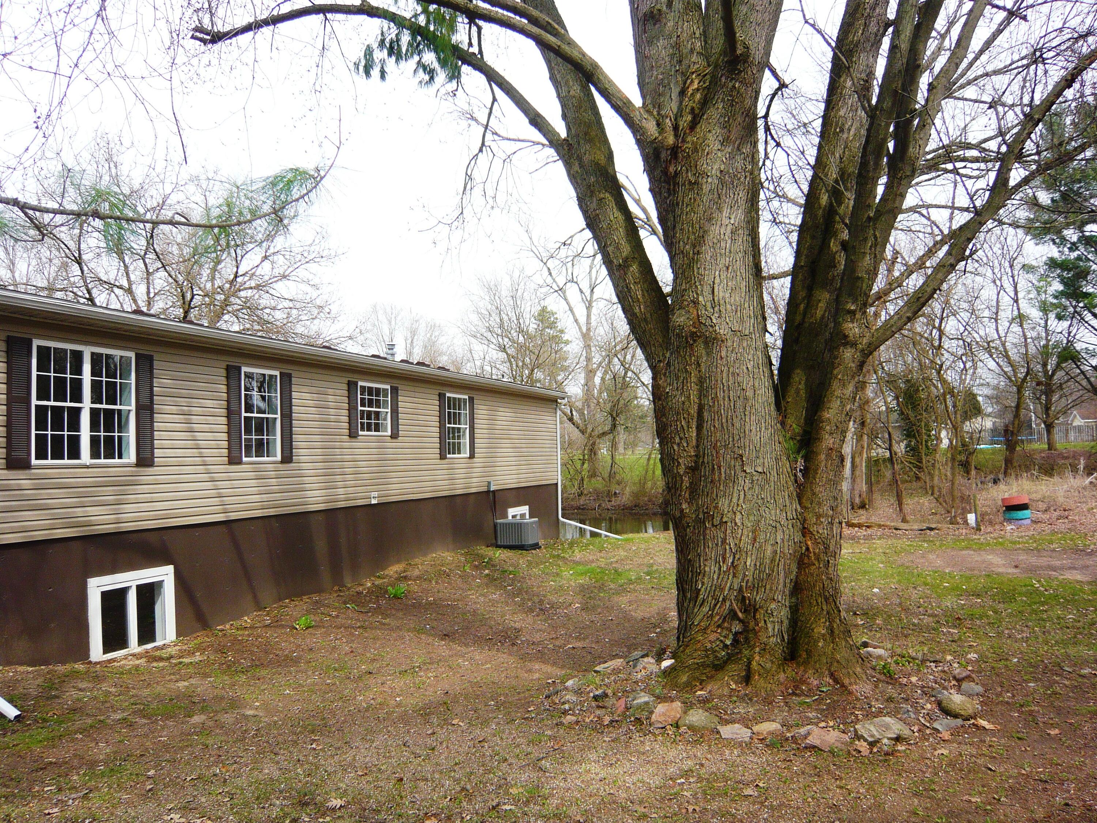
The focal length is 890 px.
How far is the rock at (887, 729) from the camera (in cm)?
512.0
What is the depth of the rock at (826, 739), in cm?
499.3
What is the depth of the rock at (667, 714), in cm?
545.2
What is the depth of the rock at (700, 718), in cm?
538.5
